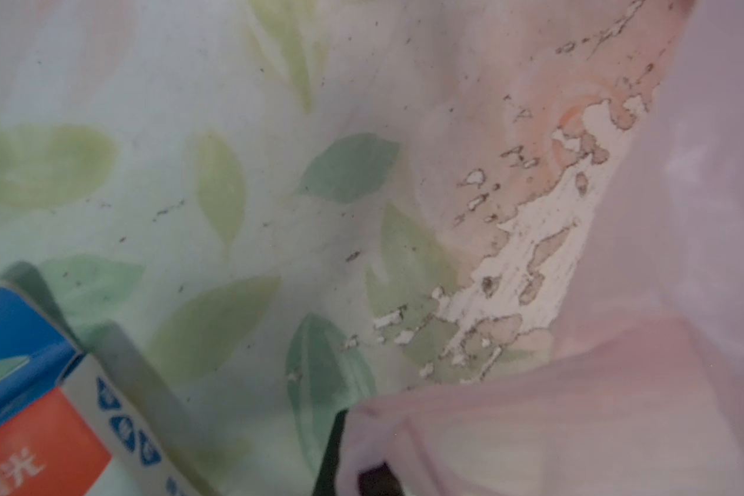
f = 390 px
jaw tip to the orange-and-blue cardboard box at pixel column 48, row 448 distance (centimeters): 6
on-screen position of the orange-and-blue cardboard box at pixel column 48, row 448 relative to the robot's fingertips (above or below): below
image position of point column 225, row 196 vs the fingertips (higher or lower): higher
